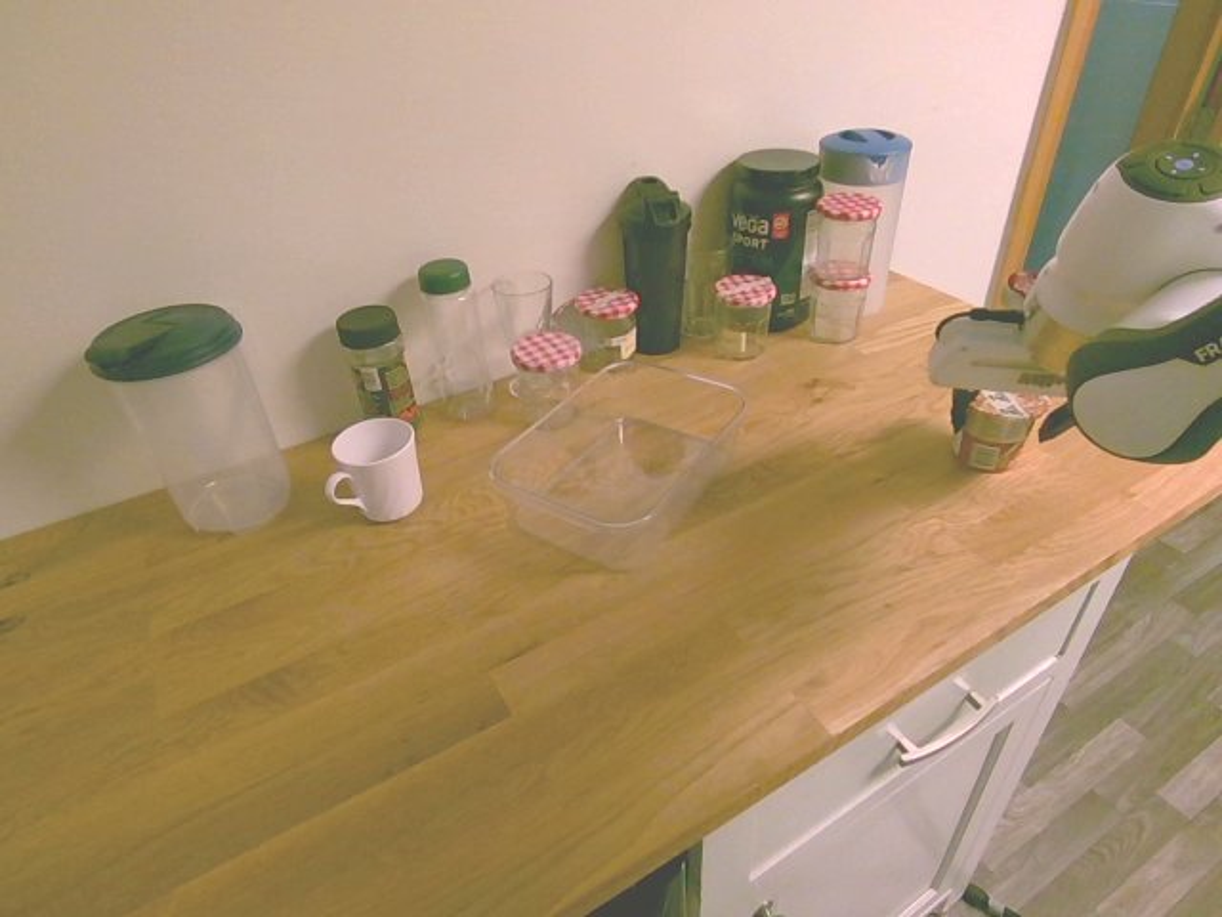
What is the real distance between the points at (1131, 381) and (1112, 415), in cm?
2.7
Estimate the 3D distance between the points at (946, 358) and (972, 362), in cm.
2.5
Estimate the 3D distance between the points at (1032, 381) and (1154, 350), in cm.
23.0
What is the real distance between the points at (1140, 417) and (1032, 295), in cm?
17.3
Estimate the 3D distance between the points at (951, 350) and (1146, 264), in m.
0.171
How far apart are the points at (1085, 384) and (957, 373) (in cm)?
19.3
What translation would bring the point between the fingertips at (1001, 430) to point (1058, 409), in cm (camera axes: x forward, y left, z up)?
-4.2, -3.5, 1.9
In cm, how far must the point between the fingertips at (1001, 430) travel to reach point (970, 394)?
9.4
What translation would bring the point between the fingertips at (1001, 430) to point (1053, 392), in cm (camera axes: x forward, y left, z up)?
-10.2, 0.6, 3.1
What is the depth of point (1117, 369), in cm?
47.5
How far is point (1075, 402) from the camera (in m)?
0.514
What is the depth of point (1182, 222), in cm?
47.9
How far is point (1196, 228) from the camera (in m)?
0.480
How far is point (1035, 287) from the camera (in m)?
0.603
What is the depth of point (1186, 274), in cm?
51.0
